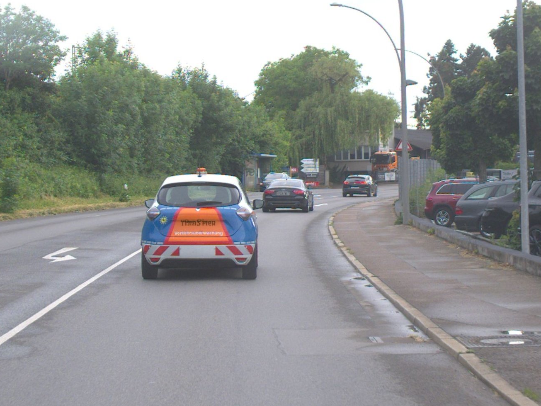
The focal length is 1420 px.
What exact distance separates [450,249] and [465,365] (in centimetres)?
1453

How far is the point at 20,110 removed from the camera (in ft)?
207

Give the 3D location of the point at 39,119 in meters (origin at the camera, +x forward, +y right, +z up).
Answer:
(62.57, -10.24, 3.67)

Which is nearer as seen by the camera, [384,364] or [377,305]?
[384,364]

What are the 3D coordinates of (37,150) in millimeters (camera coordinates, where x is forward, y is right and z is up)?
(60862, -10049, 2260)

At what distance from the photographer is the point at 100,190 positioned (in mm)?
66373

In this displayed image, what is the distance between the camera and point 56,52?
213ft

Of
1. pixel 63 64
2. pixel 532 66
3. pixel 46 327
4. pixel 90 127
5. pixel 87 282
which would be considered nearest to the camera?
pixel 46 327

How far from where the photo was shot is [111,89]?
70445 millimetres

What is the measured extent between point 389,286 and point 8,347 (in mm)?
7535

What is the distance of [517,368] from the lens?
10739 mm

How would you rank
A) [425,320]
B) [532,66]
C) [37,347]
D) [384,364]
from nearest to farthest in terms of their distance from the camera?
1. [384,364]
2. [37,347]
3. [425,320]
4. [532,66]

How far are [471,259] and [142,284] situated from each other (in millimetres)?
6270

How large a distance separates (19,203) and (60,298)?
3196 centimetres

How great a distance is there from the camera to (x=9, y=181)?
173ft

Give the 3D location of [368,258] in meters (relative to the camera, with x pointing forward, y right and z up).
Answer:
(24.55, 1.68, -0.95)

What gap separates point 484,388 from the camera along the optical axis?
1031 centimetres

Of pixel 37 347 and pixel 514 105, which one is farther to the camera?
pixel 514 105

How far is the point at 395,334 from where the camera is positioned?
44.8ft

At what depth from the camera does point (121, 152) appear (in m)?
71.1

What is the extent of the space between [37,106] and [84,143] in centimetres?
563

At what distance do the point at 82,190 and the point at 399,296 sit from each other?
47.0 m
